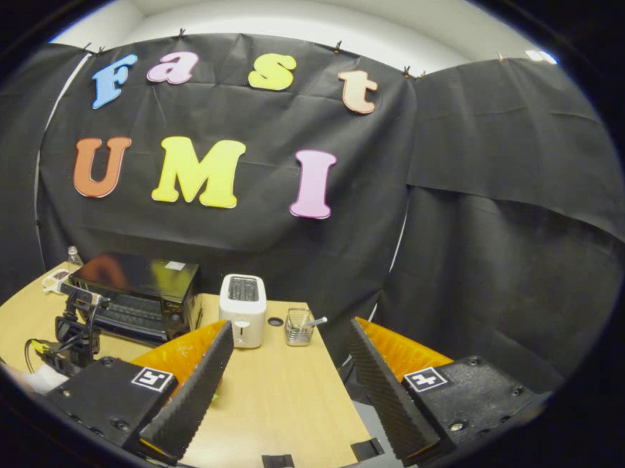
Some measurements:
Operator: Which one's further back, the point at (244, 196) or the point at (286, 347)? Reply in plain English.
Robot: For the point at (244, 196) versus the point at (286, 347), the deeper object is the point at (244, 196).
Operator: How far is the point at (440, 217) from where the picture was taken? In cm, please. Reply in plain English.
Robot: Seen from the camera, the point at (440, 217) lies at a depth of 78.9 centimetres.
Operator: Measure how far the point at (244, 196) and the point at (190, 223) are from each other. In cm, please. Reply in plain English.
Robot: The point at (190, 223) lies at a distance from the point at (244, 196) of about 24.9 centimetres.
Operator: Let me know the depth of the point at (190, 223). In cm, please. Reply in plain English.
Robot: The distance from the camera to the point at (190, 223) is 80.6 centimetres.
Operator: Find the depth of the point at (234, 115). In cm, please. Reply in plain English.
Robot: In this image, the depth of the point at (234, 115) is roughly 76.6 centimetres.
Operator: Checking: how far is the point at (214, 106) from my camera right now? In cm, please. Reply in plain English.
Robot: The camera sees the point at (214, 106) at a depth of 73.3 centimetres.
